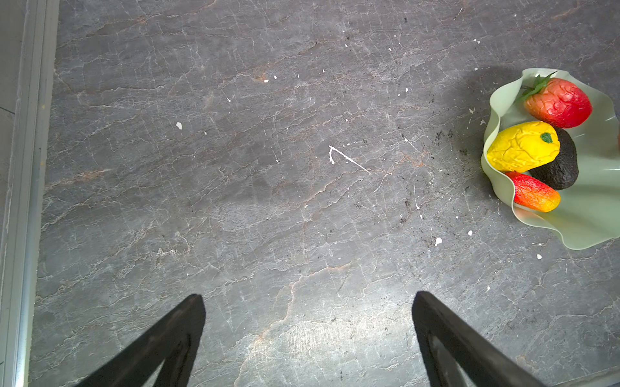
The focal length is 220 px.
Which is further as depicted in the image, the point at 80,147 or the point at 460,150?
the point at 460,150

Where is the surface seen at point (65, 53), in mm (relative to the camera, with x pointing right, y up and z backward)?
(-316, 160, -280)

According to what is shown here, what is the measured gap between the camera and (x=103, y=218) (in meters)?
0.25

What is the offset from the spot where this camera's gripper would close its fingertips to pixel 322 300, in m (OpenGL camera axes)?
(0.017, -0.082, -0.175)

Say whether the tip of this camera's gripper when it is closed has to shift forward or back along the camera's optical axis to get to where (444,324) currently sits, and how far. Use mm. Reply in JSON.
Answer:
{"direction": "back", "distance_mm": 19}

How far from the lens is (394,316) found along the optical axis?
0.28 metres

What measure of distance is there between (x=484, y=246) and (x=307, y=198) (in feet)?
0.85

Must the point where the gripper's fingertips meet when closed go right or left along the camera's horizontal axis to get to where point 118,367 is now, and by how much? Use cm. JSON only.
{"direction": "left", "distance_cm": 5.0}

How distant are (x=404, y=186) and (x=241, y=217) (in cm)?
22.7

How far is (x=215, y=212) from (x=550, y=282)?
475 millimetres

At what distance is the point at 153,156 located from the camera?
0.27m

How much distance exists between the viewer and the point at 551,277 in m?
0.31

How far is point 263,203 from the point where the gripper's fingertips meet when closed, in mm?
197

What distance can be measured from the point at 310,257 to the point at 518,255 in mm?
302

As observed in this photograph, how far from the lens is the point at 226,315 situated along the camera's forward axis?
0.25 meters

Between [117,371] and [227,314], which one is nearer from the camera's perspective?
[117,371]

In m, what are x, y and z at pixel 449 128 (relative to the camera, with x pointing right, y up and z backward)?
(0.216, 0.082, -0.335)

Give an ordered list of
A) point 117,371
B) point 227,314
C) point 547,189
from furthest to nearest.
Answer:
point 547,189 > point 227,314 > point 117,371

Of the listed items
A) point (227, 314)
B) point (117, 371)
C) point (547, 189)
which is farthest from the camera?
point (547, 189)

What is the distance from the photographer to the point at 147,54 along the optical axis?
29.4 cm

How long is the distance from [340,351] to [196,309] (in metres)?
0.24

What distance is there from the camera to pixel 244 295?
25.9 cm

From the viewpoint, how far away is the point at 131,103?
11.03 inches

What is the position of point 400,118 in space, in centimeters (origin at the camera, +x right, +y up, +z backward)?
(13.7, 9.5, -32.7)

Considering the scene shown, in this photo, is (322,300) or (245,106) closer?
(322,300)

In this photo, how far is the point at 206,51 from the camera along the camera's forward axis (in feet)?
1.00

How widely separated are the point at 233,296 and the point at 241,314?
0.02 meters
